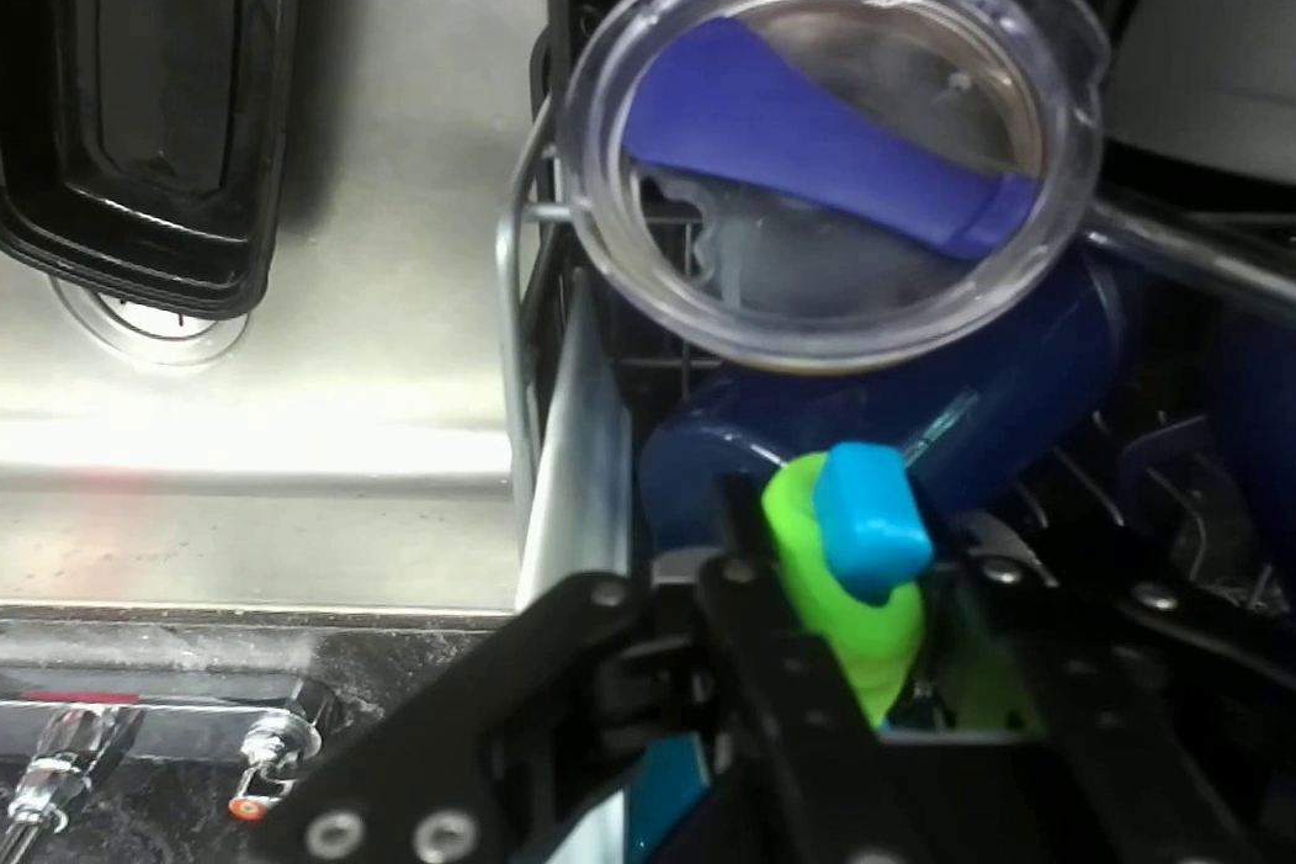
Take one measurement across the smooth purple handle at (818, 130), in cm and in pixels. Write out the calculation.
Real size ≈ 7.1 cm
Endpoints: (643, 77), (1035, 197)
Size in the image = sqrt((1035 - 643)^2 + (197 - 77)^2) = 410 px
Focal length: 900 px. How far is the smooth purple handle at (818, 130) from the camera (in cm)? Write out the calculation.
Depth = focal length * real size / size in the image = 900 * 7.1 / 410 = 15.6 cm
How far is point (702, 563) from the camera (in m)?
0.131
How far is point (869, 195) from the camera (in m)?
0.149
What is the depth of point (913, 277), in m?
0.147
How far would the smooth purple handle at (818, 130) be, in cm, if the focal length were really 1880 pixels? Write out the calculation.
Depth = focal length * real size / size in the image = 1880 * 7.1 / 410 = 32.6 cm
